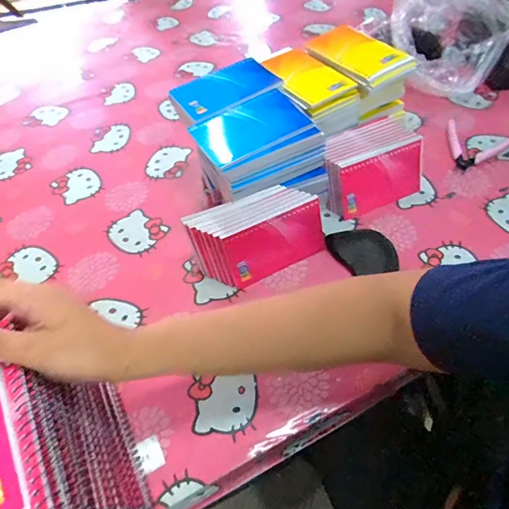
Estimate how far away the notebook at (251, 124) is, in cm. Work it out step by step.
Endpoints: (203, 153), (298, 107)
True span: about 12.8 cm
Span in pixels = sqrt((298 - 203)^2 + (153 - 107)^2) = 106 px
Focal length: about 380 px
Distance from the camera = focal length * true span / span in pixels = 380 * 12.8 / 106 = 45.9 cm
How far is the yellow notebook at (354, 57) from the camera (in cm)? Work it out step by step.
Endpoints: (316, 37), (401, 77)
True span: about 13.2 cm
Span in pixels = sqrt((401 - 316)^2 + (77 - 37)^2) = 94 px
Distance from the camera = focal length * true span / span in pixels = 380 * 13.2 / 94 = 53.4 cm
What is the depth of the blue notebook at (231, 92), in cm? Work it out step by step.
Endpoints: (176, 111), (268, 70)
True span: about 13.1 cm
Span in pixels = sqrt((268 - 176)^2 + (111 - 70)^2) = 101 px
Distance from the camera = focal length * true span / span in pixels = 380 * 13.1 / 101 = 49.3 cm
